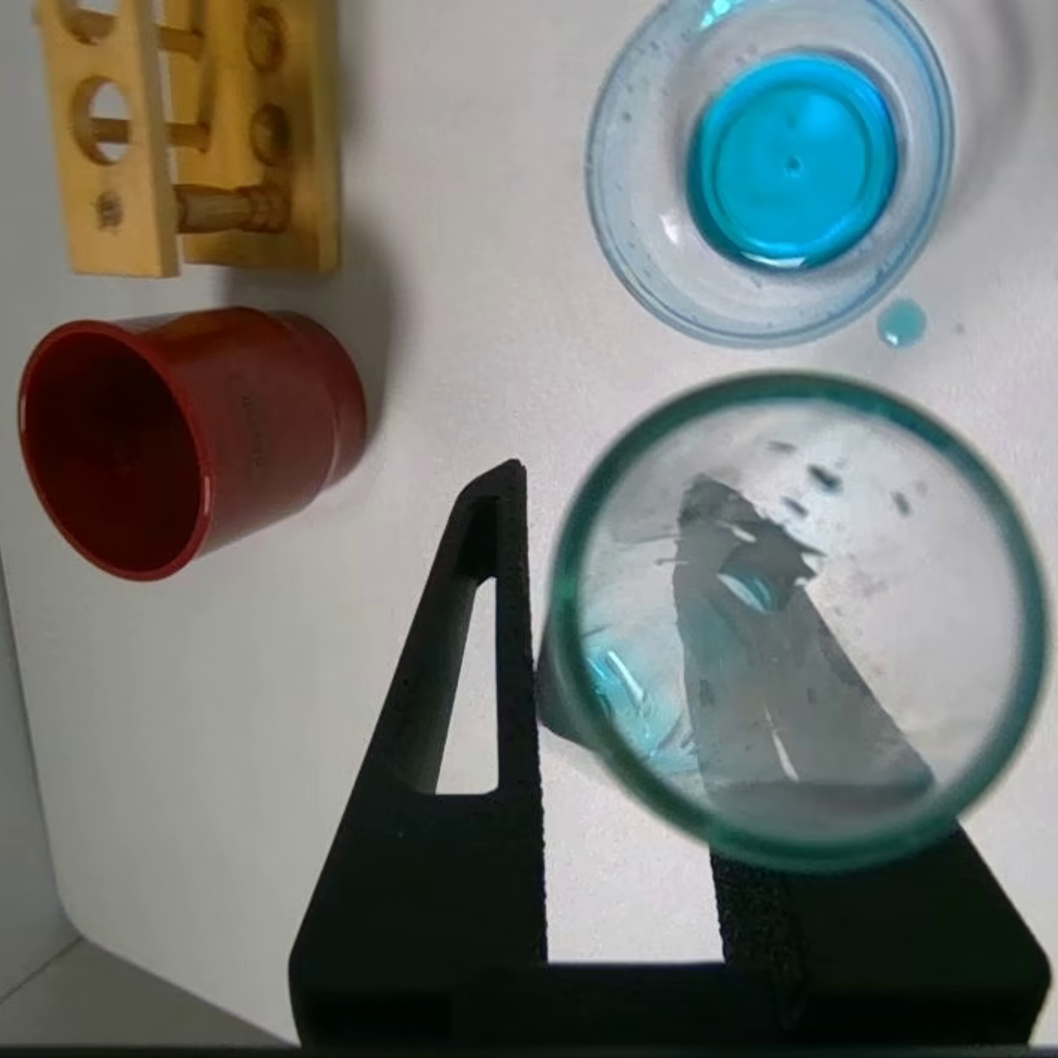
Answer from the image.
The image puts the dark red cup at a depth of 0.274 m.
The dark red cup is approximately 0.073 m in width.
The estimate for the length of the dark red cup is 0.112 m.
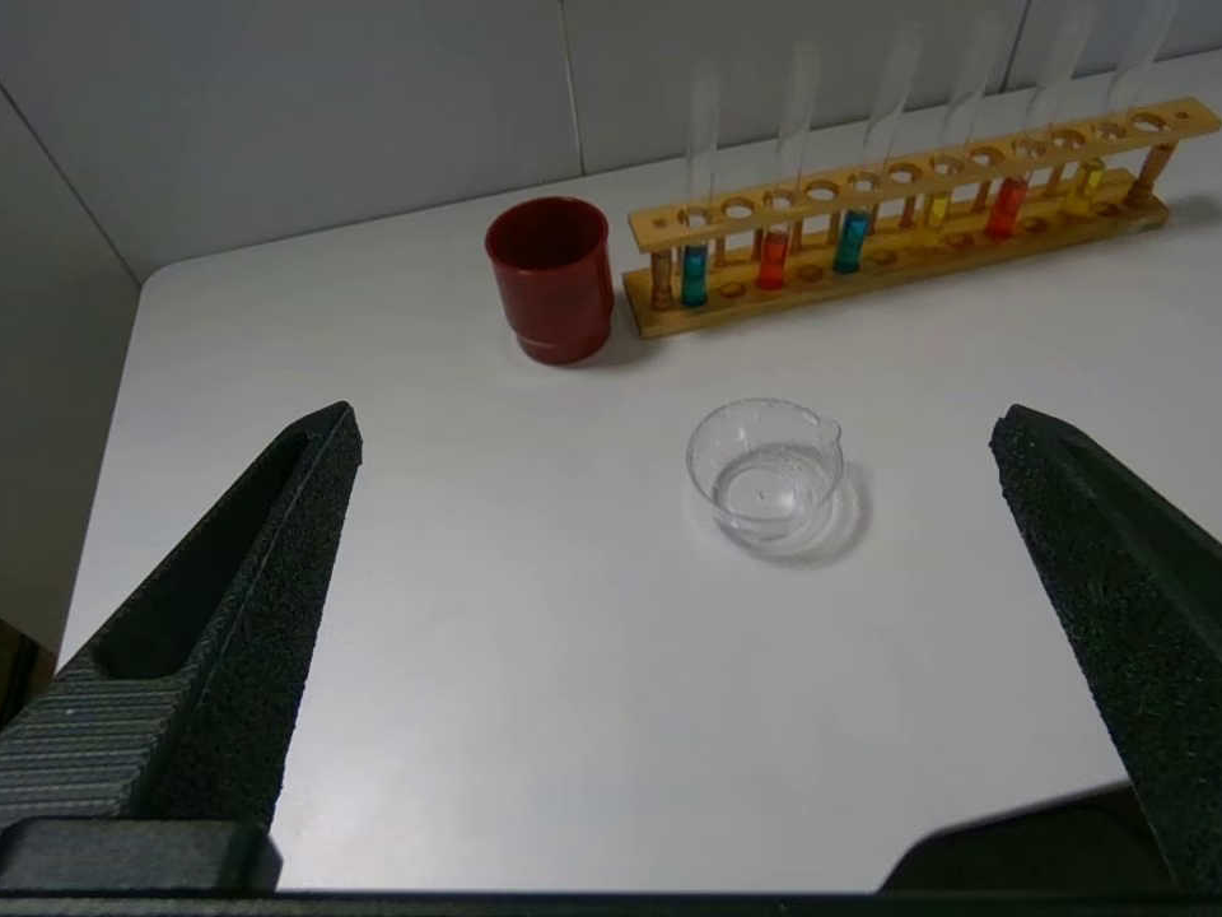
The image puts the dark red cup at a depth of 0.572 m.
